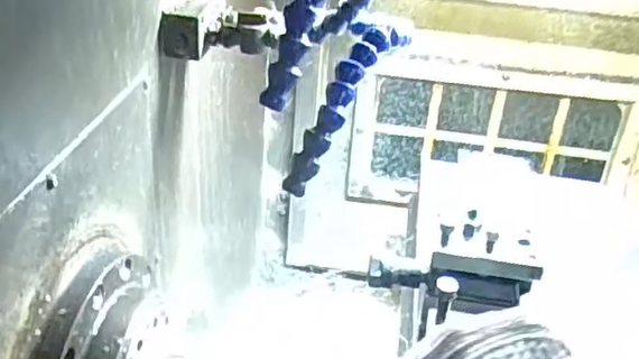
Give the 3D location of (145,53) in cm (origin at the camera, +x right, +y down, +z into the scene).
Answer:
(-13.1, -9.5, 51.1)

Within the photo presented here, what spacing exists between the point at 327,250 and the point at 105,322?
74.3 centimetres

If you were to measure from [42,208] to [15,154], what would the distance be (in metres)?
0.04

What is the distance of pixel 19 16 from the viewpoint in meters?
0.34

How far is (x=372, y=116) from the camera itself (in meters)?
1.10

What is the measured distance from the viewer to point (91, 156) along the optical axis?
0.43 meters

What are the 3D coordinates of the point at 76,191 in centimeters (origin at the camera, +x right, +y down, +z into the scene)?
(-14.9, 0.7, 41.8)

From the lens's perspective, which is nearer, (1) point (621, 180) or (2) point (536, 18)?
(2) point (536, 18)

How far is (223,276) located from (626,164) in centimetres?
66.0

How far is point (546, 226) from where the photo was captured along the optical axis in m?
1.12

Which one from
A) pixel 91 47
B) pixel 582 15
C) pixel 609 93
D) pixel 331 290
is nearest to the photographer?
pixel 91 47

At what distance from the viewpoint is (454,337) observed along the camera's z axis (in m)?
0.34

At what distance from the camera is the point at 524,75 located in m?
1.04

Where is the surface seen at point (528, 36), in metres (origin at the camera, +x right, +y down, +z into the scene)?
(0.306, -0.209, 0.994)

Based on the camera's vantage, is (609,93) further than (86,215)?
Yes

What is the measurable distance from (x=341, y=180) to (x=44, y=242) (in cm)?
78.5

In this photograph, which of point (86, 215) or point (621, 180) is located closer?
point (86, 215)

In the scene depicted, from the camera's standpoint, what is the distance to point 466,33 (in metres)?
1.00

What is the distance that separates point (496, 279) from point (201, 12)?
1.086 feet

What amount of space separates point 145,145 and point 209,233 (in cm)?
27.4

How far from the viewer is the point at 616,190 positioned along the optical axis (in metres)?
1.10

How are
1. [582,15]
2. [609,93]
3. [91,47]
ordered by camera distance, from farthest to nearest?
[609,93] > [582,15] > [91,47]

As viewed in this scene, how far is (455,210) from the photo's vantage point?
1.11 m
